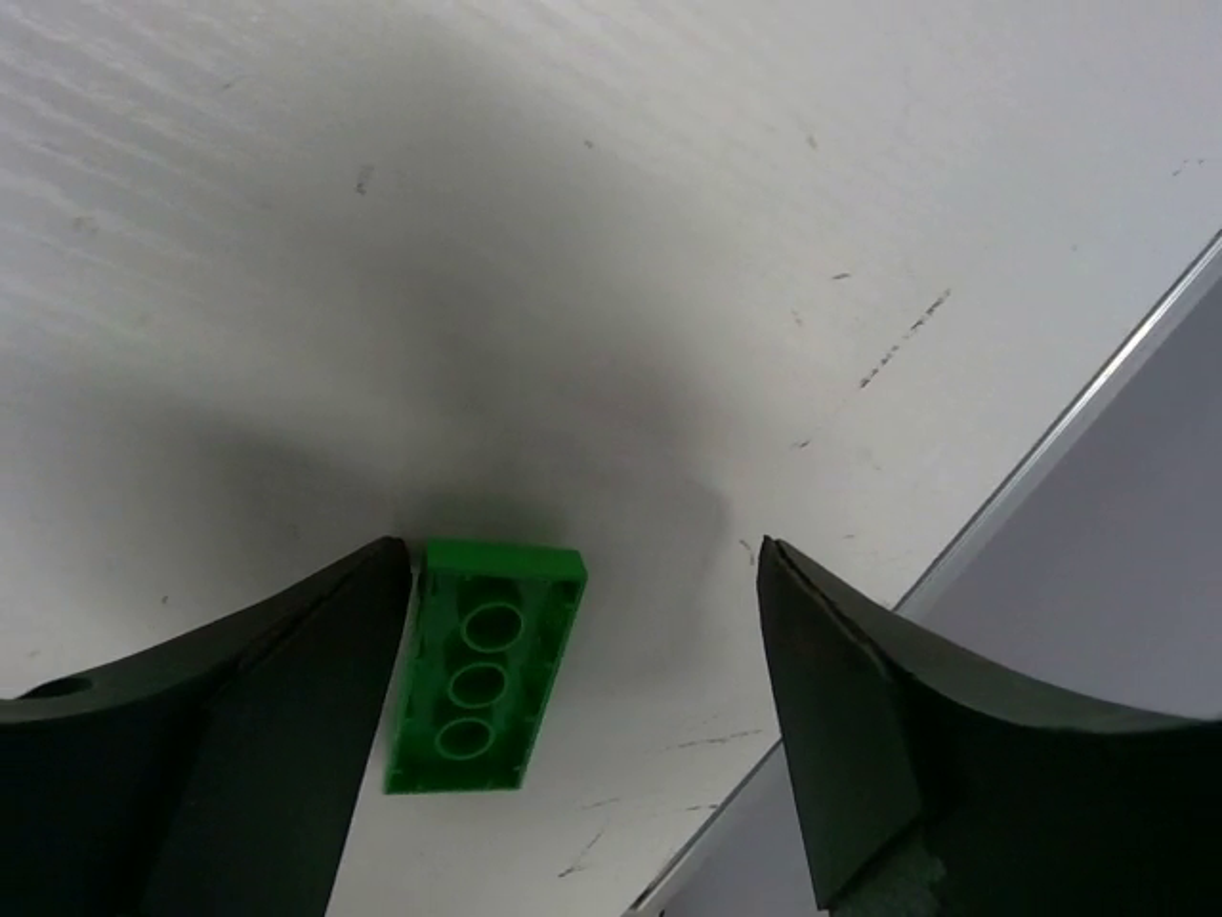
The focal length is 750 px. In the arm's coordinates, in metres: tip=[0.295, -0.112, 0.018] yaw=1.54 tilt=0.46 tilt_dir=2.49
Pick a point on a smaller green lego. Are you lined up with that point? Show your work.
Smaller green lego: at (499, 602)
Where the gripper would land: (578, 549)
Gap right in the picture ≈ -0.018 m
Gap up in the picture ≈ -0.005 m
Picture right, in the arm's axes = (cos(yaw), sin(yaw)) = (cos(1.54), sin(1.54)) = (0.031, 1.000)
Picture up, in the arm's axes = (-sin(yaw), cos(yaw)) = (-1.000, 0.031)
Move = gap right × picture right + gap up × picture up = -0.018 × (0.031, 1.000) + (-0.005) × (-1.000, 0.031) = (0.004, -0.018) m
New position = tip + move = (0.295, -0.112) + (0.004, -0.018) = (0.299, -0.130) m
Length of the move = √(0.004² + (-0.018)²) = 0.018 m
Lined up (within 0.02 m)? 0.018 < 0.02, so yes
